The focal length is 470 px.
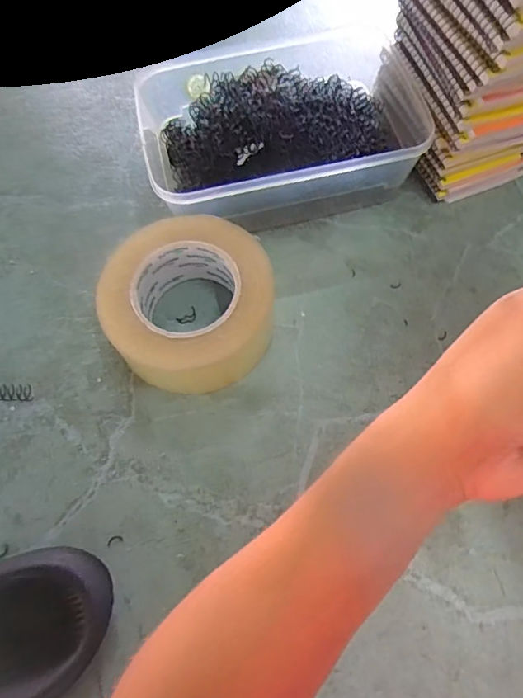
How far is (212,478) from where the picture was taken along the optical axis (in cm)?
34.2

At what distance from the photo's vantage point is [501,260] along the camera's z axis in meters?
0.407

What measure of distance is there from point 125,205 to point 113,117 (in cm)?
12.1

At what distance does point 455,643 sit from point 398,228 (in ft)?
1.052

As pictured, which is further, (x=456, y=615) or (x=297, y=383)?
(x=297, y=383)

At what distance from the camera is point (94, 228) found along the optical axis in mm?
444

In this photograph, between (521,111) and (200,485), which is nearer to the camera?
(200,485)

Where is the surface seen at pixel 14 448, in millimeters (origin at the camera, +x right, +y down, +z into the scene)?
(-188, 75, 360)

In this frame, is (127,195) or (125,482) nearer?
(125,482)

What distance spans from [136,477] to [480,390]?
26.7 centimetres

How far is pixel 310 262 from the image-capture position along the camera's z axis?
41.4 centimetres

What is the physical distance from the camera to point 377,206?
43.9cm

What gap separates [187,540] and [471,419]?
238 mm

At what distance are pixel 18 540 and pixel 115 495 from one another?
0.072 meters

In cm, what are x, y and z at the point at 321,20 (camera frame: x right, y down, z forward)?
(7.2, -39.4, 56.8)

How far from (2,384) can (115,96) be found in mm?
335

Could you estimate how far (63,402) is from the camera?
1.229 ft

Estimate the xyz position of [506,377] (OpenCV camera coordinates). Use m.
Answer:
(0.074, 0.009, 0.144)

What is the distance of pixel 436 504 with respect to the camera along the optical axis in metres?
0.178

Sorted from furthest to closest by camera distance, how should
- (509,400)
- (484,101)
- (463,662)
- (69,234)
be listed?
(69,234)
(484,101)
(463,662)
(509,400)

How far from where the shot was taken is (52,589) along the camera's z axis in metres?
0.299

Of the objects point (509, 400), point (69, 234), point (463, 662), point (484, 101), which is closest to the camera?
point (509, 400)

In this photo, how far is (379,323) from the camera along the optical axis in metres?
0.390
